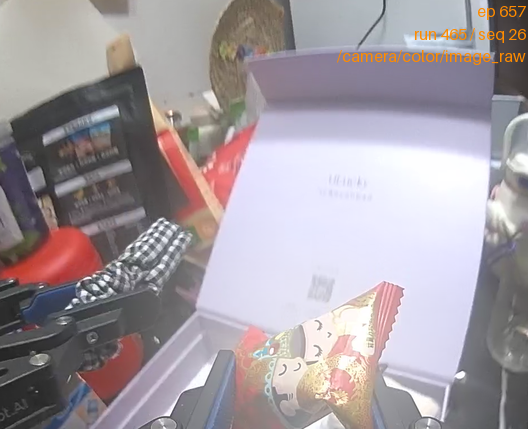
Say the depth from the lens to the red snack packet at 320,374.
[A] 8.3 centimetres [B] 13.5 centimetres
[A]

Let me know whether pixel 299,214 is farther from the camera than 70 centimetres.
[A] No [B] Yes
[A]

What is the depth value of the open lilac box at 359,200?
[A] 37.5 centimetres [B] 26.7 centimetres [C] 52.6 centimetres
[B]

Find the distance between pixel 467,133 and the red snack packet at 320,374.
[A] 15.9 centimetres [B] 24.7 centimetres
[B]

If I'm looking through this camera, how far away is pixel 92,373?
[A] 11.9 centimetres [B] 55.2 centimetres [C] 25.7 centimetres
[C]

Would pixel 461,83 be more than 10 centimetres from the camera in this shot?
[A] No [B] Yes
[B]

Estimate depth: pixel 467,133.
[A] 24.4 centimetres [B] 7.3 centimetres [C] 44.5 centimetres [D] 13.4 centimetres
[A]

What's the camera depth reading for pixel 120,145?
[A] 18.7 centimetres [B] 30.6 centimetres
[B]

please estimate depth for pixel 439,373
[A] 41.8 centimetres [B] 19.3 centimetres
[B]

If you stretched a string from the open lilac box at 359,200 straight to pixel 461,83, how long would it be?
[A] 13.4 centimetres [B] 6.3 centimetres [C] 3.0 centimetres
[A]

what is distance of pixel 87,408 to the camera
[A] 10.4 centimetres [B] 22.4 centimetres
[B]

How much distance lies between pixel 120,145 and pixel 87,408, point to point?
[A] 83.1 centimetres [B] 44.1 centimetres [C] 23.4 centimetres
[C]

